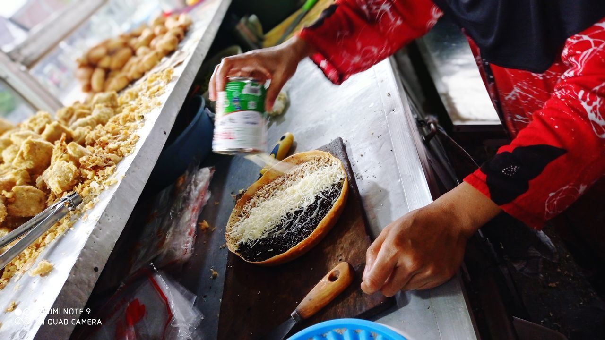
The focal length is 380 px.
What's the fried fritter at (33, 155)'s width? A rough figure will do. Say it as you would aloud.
six centimetres
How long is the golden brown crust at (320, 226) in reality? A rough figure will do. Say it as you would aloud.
nineteen centimetres
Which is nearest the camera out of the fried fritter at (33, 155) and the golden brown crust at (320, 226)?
the golden brown crust
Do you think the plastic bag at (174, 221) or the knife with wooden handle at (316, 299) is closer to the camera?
the knife with wooden handle
